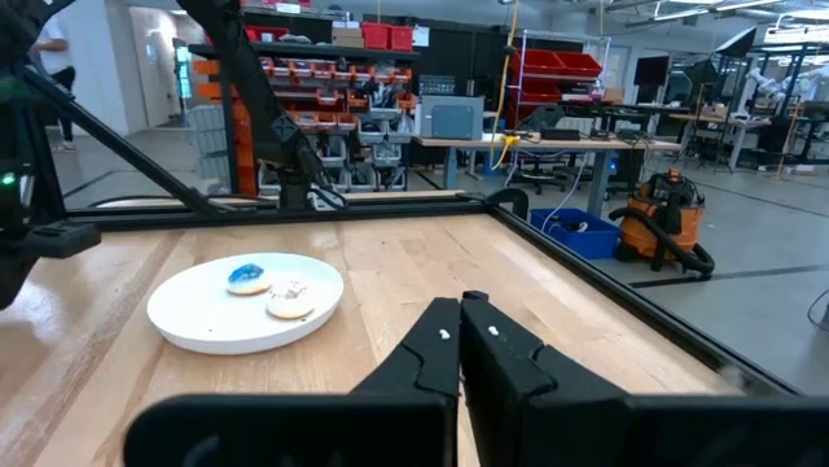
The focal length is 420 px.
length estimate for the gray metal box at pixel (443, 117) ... 34.5 cm
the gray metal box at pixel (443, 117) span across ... 22.3 cm
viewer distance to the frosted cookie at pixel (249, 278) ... 47.6 cm
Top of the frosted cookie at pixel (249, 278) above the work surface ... 2.6 cm
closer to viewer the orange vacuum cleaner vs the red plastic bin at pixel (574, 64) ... The orange vacuum cleaner
